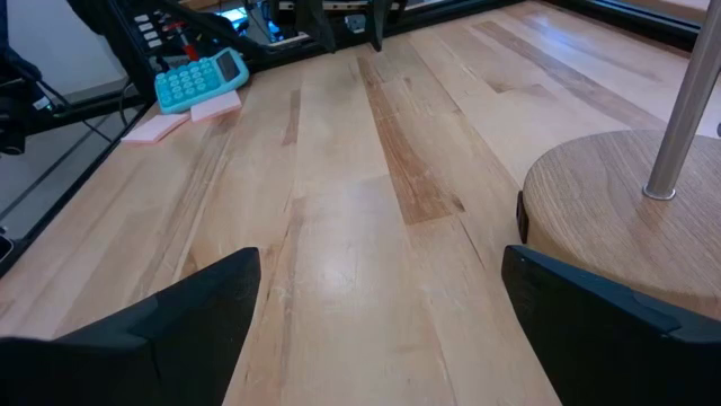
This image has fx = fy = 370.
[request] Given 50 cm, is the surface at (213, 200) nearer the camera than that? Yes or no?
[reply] yes
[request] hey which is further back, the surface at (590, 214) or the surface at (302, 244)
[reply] surface at (302, 244)
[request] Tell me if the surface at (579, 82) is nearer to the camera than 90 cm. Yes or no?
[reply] yes
